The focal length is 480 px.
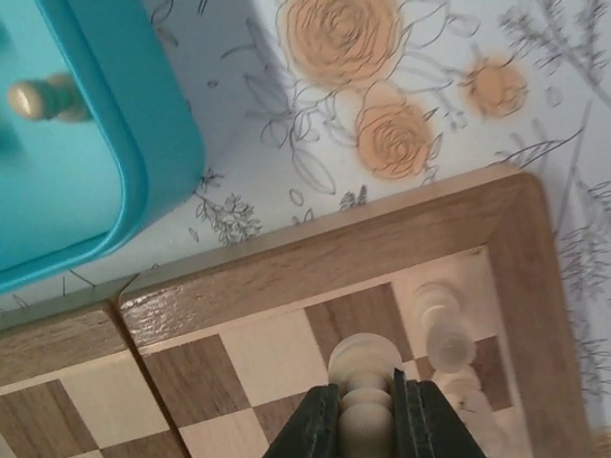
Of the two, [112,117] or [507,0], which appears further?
[507,0]

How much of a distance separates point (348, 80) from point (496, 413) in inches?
5.13

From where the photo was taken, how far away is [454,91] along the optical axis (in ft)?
0.531

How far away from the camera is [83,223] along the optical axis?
0.599 feet

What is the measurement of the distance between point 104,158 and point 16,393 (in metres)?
0.086

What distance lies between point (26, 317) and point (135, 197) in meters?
0.089

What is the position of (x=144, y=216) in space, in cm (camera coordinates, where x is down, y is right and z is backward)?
(-0.3, -4.0, -12.8)

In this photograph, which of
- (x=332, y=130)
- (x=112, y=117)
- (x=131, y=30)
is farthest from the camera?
(x=332, y=130)

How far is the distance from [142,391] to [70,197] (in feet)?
0.238

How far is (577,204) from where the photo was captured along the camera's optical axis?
0.553 feet

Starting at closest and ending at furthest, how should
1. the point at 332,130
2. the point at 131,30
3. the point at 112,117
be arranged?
the point at 112,117 → the point at 131,30 → the point at 332,130

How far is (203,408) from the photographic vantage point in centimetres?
17.2

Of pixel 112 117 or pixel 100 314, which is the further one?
pixel 100 314

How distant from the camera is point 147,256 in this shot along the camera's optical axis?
18.7 cm

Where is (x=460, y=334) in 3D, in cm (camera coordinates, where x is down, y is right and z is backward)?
(3.3, 4.9, -14.7)

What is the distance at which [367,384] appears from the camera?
0.091m

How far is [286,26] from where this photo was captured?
16.1cm

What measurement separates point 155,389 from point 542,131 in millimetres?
164

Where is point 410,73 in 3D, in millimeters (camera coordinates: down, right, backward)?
(-53, 36, -161)

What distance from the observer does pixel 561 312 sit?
0.155 meters

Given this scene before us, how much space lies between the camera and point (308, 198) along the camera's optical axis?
17.6 cm

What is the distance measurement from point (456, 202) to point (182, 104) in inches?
3.74

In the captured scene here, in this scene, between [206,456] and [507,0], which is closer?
[507,0]
